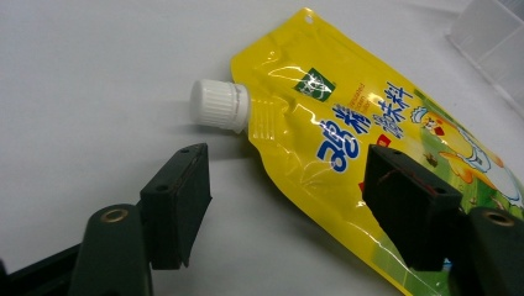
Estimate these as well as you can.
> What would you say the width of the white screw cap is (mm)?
approximately 26 millimetres
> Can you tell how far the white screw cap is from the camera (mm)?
approximately 116 millimetres
